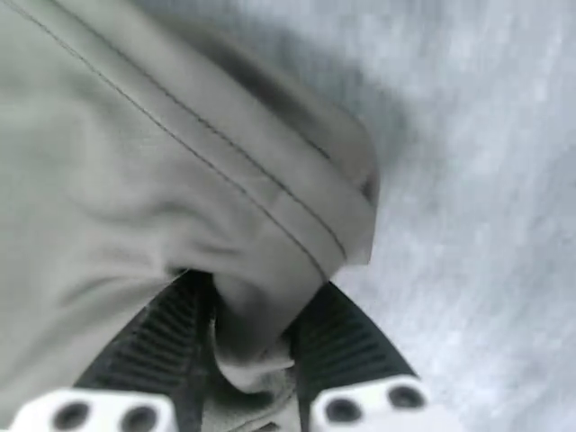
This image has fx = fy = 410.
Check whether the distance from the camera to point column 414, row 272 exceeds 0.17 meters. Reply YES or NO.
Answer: NO
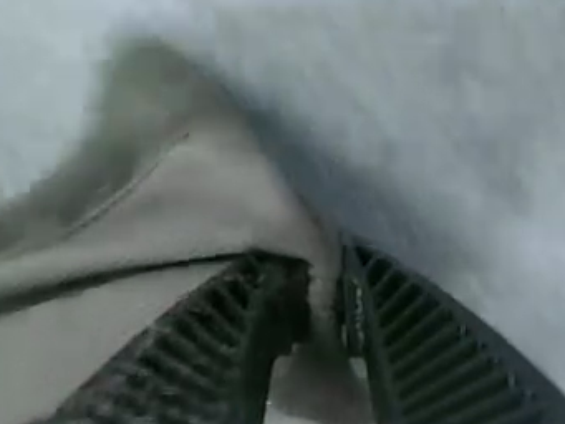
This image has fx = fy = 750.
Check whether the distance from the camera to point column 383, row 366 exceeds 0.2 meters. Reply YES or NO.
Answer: NO
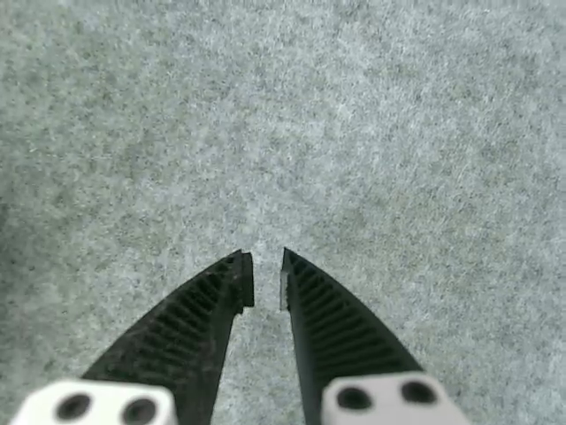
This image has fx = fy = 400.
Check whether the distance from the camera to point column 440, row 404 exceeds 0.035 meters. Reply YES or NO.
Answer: YES
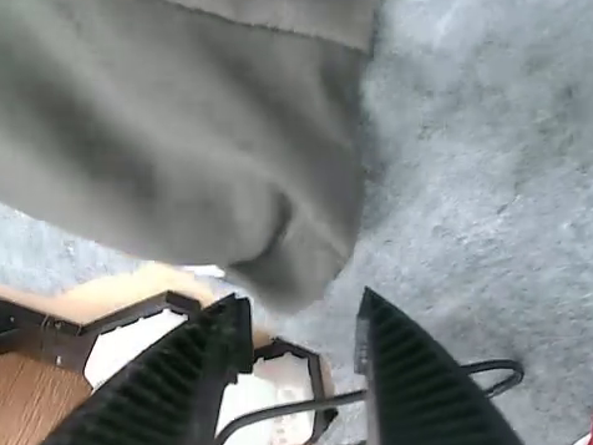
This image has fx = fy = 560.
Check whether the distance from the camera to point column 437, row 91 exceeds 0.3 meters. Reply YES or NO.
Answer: NO
